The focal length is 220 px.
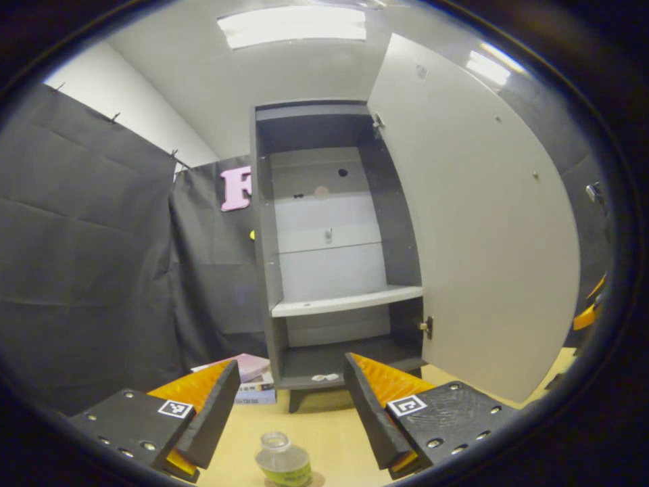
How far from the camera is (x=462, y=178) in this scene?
0.29 metres

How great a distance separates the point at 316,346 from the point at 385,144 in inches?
28.09

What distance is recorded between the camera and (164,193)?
0.98 metres

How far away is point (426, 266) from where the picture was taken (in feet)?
1.41

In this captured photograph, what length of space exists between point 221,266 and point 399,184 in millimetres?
862

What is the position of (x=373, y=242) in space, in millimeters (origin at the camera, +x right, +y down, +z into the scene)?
(169, -4, 730)

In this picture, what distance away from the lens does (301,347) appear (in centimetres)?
63.2

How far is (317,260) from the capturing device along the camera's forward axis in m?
0.70

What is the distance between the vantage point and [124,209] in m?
0.67

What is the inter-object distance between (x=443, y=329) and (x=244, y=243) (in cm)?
93.2

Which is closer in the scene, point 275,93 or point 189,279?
point 189,279

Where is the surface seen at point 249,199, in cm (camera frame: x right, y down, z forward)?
(-40.1, -27.9, 110.7)

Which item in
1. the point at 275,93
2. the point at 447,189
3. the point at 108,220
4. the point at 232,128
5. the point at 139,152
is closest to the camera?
the point at 447,189

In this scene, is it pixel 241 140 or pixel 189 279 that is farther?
pixel 241 140

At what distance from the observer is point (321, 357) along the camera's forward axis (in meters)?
0.53

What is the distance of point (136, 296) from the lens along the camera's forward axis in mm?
651

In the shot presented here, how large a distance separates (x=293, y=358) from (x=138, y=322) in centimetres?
71.2

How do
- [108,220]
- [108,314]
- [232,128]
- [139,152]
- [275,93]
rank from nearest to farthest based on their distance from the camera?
[108,314] < [108,220] < [139,152] < [275,93] < [232,128]

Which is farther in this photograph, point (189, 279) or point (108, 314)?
point (189, 279)

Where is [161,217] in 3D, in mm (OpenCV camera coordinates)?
(-876, -170, 928)

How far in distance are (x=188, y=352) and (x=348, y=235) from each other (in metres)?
0.99

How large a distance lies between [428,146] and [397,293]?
1.135 feet

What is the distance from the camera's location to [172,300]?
0.85 meters
